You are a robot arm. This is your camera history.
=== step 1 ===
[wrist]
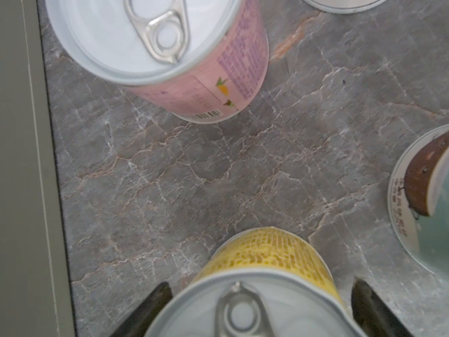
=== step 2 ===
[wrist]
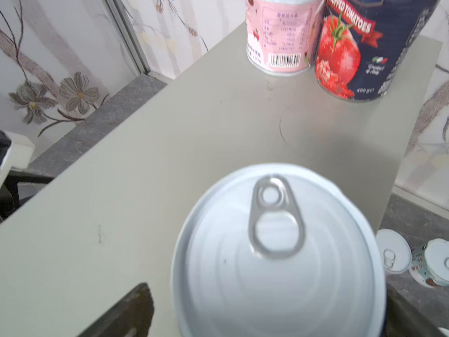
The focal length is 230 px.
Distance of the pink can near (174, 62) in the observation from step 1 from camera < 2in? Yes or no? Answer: No
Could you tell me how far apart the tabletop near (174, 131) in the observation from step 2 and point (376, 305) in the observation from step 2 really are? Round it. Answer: About 7in, straight-line.
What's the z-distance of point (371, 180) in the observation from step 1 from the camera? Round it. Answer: Point (371, 180) in the observation from step 1 sits about 4in away.
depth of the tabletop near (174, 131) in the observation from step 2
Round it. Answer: I'd say 8in.
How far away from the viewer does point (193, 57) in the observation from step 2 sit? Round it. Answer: I'd estimate 26in.
